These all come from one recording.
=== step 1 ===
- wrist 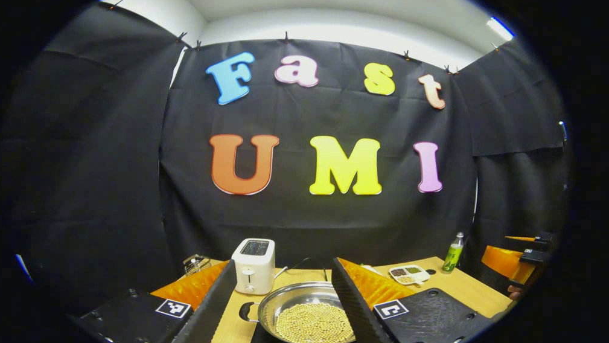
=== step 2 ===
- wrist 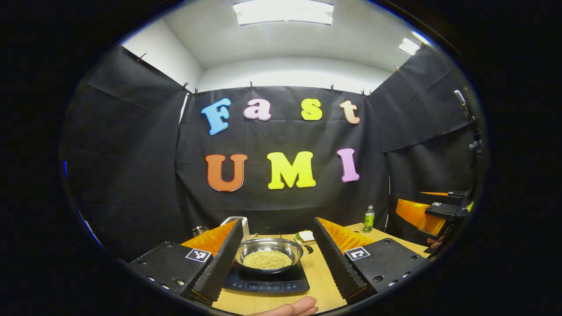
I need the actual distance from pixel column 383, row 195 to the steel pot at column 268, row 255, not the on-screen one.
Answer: Approx. 101 cm.
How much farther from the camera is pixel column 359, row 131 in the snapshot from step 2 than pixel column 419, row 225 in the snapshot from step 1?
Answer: 26 cm.
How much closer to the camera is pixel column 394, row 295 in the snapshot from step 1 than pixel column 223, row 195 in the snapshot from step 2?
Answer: 88 cm.
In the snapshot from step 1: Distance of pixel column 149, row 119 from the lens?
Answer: Approx. 78 cm.
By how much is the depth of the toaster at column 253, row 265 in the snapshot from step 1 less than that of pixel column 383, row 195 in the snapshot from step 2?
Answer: 41 cm.
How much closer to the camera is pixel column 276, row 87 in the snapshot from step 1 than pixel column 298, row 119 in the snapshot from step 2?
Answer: 22 cm.
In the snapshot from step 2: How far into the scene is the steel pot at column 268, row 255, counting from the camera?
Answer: Approx. 44 cm.
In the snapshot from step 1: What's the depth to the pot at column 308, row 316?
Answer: Approx. 33 cm.
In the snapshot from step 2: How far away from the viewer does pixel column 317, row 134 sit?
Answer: Approx. 110 cm.
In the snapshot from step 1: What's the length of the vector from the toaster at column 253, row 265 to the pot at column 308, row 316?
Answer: Approx. 23 cm.
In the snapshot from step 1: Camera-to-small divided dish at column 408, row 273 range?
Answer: Approx. 57 cm.
